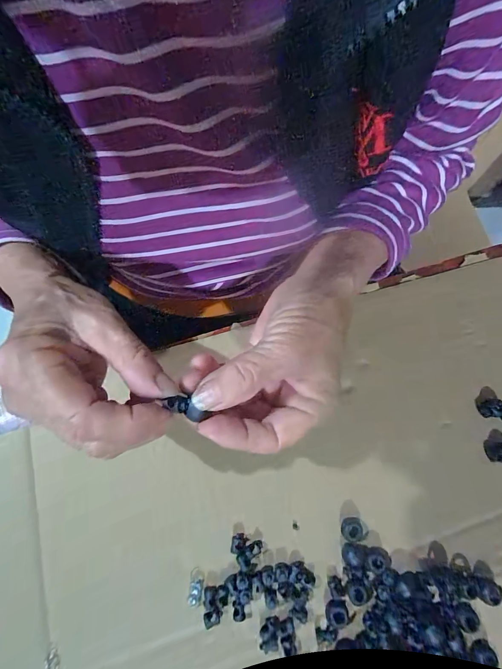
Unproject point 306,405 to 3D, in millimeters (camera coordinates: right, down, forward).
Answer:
(31, 40, 181)

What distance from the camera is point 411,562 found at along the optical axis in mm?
241

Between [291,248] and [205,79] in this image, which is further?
[291,248]

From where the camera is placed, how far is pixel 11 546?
465mm

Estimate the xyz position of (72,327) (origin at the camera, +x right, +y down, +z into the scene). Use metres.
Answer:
(-0.092, -0.004, 0.165)

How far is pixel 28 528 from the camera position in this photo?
49.4cm

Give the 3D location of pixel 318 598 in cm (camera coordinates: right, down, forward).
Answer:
(4.9, 19.2, 23.4)

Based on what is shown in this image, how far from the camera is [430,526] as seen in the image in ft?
0.823

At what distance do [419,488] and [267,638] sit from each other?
15.5cm

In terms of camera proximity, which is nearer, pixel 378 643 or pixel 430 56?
pixel 430 56

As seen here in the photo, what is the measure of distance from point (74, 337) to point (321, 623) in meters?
0.253

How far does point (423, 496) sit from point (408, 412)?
66mm

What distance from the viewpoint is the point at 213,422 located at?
0.166 meters

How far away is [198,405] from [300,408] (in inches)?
2.27

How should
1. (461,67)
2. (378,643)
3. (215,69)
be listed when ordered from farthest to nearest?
(378,643) > (461,67) > (215,69)

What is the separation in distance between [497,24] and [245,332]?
0.235 meters

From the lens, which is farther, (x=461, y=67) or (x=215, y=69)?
(x=461, y=67)

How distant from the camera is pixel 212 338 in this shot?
293 mm

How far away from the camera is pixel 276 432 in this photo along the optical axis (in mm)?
178

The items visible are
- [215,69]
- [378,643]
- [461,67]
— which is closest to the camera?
[215,69]

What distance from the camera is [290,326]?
0.560ft

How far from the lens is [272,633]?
221mm

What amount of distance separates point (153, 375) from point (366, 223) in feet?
0.566
